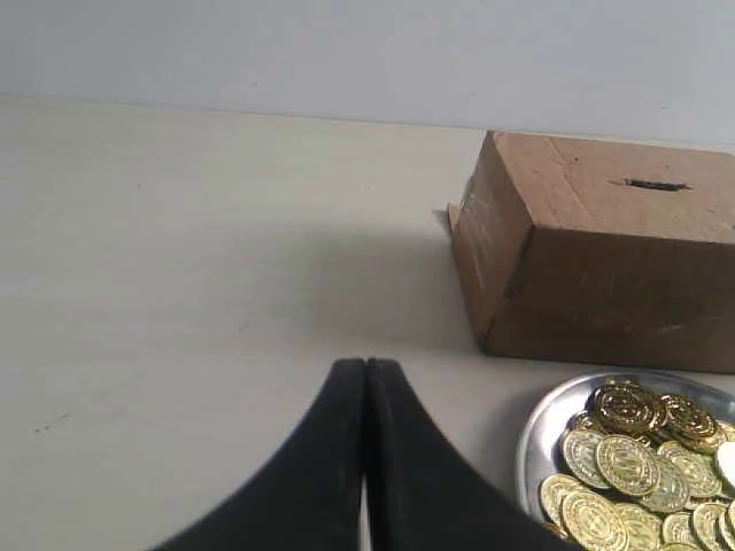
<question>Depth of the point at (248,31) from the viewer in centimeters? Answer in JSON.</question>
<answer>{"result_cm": 61.1}</answer>
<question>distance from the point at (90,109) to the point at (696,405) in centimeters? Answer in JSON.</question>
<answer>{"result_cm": 62.4}</answer>
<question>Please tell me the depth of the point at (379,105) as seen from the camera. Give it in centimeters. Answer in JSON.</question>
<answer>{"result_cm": 67.2}</answer>
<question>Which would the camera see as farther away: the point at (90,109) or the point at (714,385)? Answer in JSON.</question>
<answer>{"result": "point at (90,109)"}</answer>
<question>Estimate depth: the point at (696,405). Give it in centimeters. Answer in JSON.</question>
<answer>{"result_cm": 34.8}</answer>
